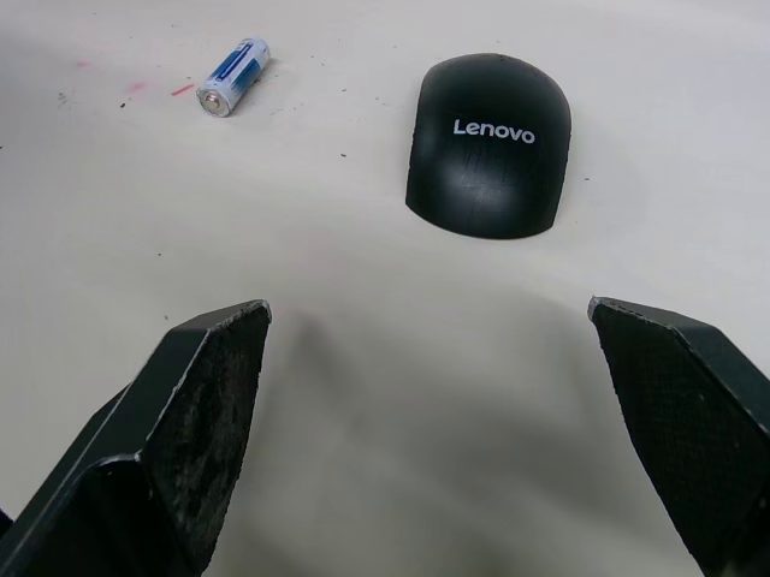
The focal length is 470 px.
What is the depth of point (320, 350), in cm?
11.3
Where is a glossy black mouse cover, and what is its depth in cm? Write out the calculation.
Position in the image: (487, 144)
Opposite edges: (413, 135), (566, 157)
Apparent size = √((566 - 413)² + (157 - 135)²) = 155 px
Physical size ≈ 5.0 cm
Depth = focal length × physical size / apparent size = 470 × 5.0 / 155 = 15.2 cm
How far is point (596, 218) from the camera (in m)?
0.15
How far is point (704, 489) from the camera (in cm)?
6.6
